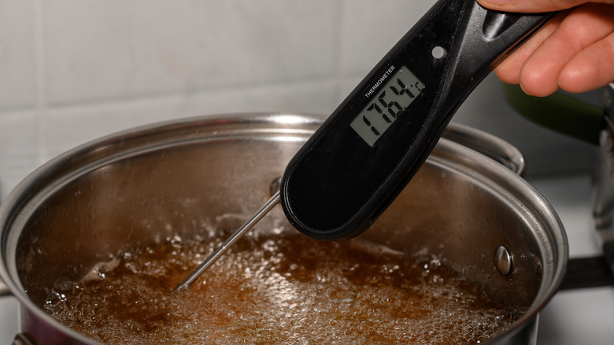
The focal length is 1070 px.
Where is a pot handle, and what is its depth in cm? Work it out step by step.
Pixel: (487, 146)
Edges: (447, 127), (526, 165)
Size in the image = sqrt((526 - 447)^2 + (165 - 127)^2) = 88 px
Physical size ≈ 4.0 cm
Depth = focal length * physical size / size in the image = 1070 * 4.0 / 88 = 48.6 cm
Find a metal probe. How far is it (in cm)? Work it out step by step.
Pixel: (229, 242)
Edges: (171, 292), (279, 195)
Size in the image = sqrt((279 - 171)^2 + (292 - 195)^2) = 145 px
Physical size ≈ 6.2 cm
Depth = focal length * physical size / size in the image = 1070 * 6.2 / 145 = 45.8 cm
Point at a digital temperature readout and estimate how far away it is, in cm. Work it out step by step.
Pixel: (387, 105)
Edges: (360, 135), (414, 74)
Size in the image = sqrt((414 - 360)^2 + (135 - 74)^2) = 81 px
Physical size ≈ 3.1 cm
Depth = focal length * physical size / size in the image = 1070 * 3.1 / 81 = 41.0 cm
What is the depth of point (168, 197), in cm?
50.4
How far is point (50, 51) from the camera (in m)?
0.529
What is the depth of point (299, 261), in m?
0.504
